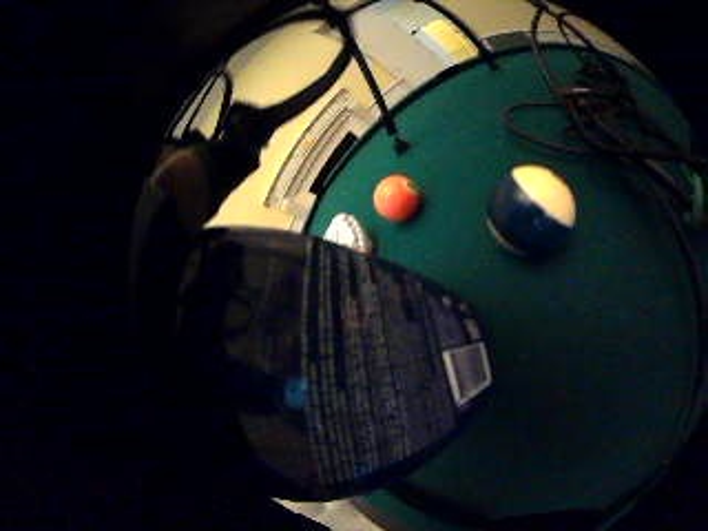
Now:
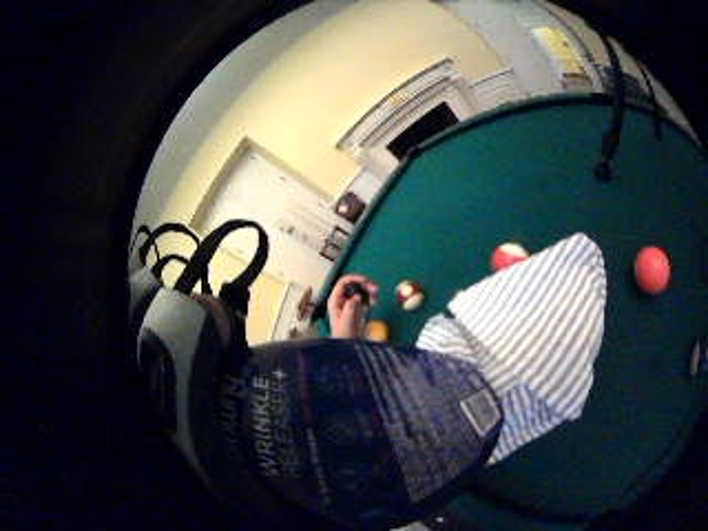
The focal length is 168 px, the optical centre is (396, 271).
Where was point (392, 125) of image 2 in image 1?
[310, 166]
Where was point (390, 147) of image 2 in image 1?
[312, 188]
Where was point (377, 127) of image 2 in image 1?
[296, 174]
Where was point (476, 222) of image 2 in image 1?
hidden
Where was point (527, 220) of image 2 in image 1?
hidden
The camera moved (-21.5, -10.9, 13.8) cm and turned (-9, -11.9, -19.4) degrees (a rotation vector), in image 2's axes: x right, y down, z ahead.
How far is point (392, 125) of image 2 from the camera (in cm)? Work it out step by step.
In image 1: (310, 166)
Lens distortion: too large to triangulate
Depth ~ 195.5 cm
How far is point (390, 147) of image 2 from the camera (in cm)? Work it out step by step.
In image 1: (312, 188)
Lens distortion: too large to triangulate
Depth ~ 201.8 cm
